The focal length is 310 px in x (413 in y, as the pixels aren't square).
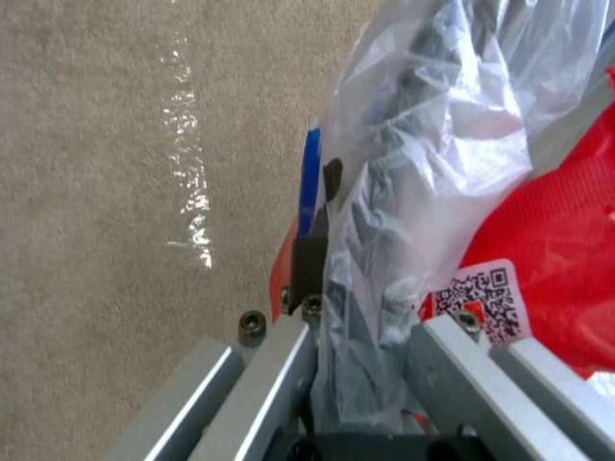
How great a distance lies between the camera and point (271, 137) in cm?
44.5

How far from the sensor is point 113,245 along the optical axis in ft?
1.092

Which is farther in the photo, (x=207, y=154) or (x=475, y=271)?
(x=207, y=154)

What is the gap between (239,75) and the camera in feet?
1.438

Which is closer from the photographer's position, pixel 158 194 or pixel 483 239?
pixel 483 239

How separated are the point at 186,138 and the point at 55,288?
181 mm

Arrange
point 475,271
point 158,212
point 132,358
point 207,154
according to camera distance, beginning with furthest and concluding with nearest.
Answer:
point 207,154
point 158,212
point 132,358
point 475,271

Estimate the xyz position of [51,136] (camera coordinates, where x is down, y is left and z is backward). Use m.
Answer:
(-0.074, 0.268, -0.325)

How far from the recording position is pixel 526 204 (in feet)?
0.431

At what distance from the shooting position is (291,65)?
484 mm

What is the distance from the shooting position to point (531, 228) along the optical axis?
5.04 inches

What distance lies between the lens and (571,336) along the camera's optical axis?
0.378 ft

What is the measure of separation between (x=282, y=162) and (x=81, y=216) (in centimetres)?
24.3

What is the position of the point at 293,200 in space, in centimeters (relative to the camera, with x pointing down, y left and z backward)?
(-3.2, 1.9, -44.3)

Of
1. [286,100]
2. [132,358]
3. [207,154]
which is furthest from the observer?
[286,100]

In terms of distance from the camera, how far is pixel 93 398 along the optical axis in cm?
30.3

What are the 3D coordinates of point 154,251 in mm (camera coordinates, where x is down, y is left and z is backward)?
(18, 171, -350)

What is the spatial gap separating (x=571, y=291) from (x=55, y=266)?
1.307 feet

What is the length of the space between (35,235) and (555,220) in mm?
409

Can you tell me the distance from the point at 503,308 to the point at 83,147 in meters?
0.395

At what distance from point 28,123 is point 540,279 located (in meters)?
0.436

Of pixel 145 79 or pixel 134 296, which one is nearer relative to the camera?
pixel 134 296

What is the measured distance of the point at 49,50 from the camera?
1.106 ft
